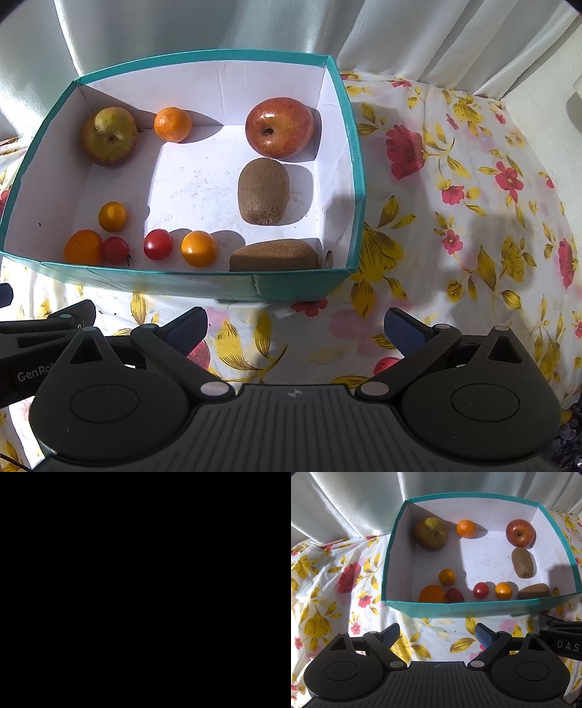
Using depth, how far is the floral tablecloth at 454,217 from the mandarin at 172,124? Roughly is fine. Reply in plain English. Approximately 334mm.
in the picture how much farther away the floral tablecloth at 454,217 is than the orange at 83,248
Roughly is fine. Reply in plain English. Something like 82mm.
how about the surface at 156,207, is it farther than 350mm from the camera
Answer yes or no. No
How far away from the viewer does the green-brown apple at 108,135 sit? Roughly is fine. Reply in plain English. The camera is 223mm from the green-brown apple at 108,135.
